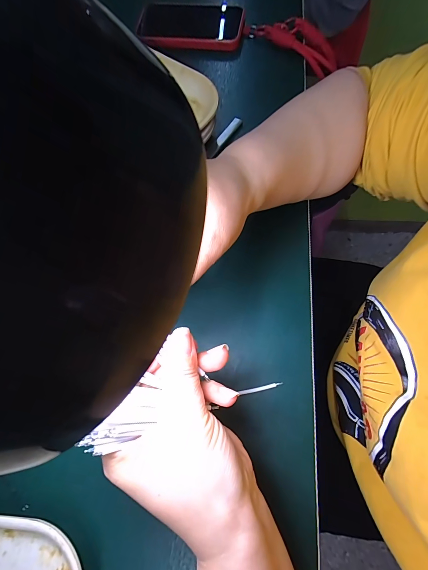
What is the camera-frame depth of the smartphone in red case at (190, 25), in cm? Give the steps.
Edge pixels: (138, 22), (243, 29)
Physical size across the line of sight ≈ 13.8 cm
Size in pixels = √((243 − 138)² + (29 − 22)²) = 105 px
Focal length ≈ 280 px
Depth = focal length × physical size ÷ size in pixels = 280 × 13.8 ÷ 105 = 36.8 cm
